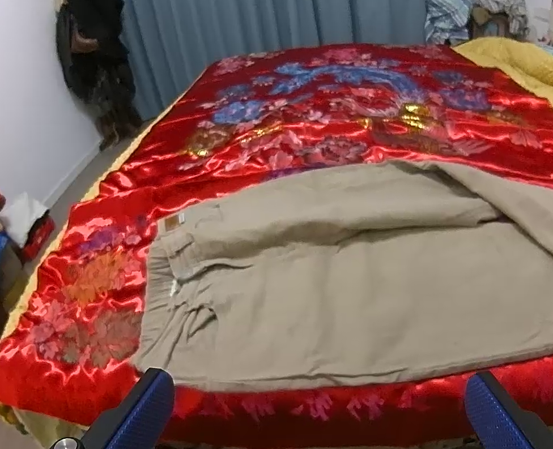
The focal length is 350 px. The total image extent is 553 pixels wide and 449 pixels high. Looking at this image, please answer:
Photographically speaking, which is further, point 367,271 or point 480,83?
point 480,83

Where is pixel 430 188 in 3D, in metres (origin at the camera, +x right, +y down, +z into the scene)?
(0.243, -0.063, 0.521)

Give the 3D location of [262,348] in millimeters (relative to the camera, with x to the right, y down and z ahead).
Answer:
(-15, 123, 334)

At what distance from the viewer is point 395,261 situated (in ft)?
1.360

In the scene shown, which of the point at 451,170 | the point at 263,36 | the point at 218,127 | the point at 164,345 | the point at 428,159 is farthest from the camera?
the point at 263,36

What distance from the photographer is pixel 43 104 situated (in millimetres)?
1903

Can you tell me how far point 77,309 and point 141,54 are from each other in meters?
2.568

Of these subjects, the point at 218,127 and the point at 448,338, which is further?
the point at 218,127

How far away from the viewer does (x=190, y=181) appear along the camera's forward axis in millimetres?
626

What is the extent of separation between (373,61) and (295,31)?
1.208m

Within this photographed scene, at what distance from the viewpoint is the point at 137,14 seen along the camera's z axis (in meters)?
2.191

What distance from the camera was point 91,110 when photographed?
2.403m

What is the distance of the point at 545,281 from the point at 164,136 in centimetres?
95.0

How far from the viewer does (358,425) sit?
289 mm

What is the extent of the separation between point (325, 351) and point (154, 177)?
578mm

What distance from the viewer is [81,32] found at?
71.88 inches

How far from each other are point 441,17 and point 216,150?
2070 mm

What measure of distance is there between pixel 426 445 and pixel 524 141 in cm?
68.5

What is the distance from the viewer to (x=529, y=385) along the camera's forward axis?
0.256 meters

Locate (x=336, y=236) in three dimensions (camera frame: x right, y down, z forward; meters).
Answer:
(0.079, 0.015, 0.458)

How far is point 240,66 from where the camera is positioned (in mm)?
1542

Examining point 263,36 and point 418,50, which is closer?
point 418,50

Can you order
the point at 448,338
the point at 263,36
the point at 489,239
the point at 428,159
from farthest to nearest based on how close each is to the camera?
1. the point at 263,36
2. the point at 428,159
3. the point at 489,239
4. the point at 448,338
